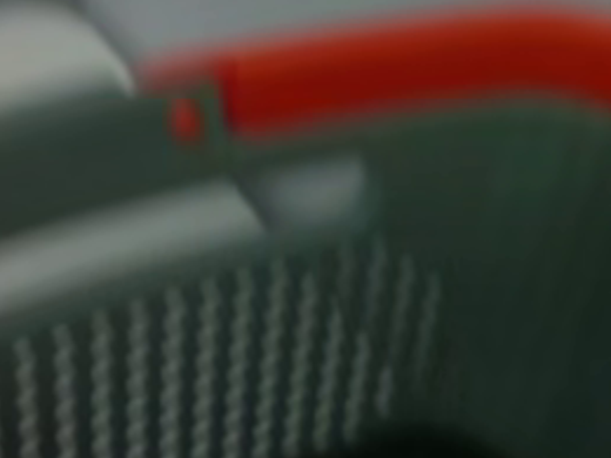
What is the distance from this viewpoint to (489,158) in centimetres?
38.4

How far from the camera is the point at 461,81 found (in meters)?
0.364

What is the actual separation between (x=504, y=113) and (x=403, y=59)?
3.8 cm

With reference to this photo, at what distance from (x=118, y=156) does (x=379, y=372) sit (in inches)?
5.42

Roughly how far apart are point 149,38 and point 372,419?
9.73 inches

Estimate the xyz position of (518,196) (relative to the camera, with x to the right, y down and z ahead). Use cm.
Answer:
(5.9, -0.9, 39.5)

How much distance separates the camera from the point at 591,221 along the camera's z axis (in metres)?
0.394

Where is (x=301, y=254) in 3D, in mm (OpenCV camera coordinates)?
(-1, 7, 384)

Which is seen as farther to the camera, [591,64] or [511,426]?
[511,426]

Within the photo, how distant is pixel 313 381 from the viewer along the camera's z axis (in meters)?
0.424

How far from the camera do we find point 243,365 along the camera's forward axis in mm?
404

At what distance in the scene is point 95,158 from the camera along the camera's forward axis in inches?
12.82

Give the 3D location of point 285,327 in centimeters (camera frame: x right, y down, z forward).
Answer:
(-0.6, 2.8, 40.1)

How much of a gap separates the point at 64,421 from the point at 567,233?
5.75 inches

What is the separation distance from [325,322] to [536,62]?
98mm

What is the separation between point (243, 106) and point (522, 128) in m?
0.082

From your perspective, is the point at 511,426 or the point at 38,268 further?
the point at 511,426

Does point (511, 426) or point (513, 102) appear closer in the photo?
point (513, 102)

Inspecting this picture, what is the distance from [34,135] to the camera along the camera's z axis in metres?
0.311

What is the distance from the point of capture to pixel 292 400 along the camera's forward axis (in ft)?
1.396

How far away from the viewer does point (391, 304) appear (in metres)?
0.413
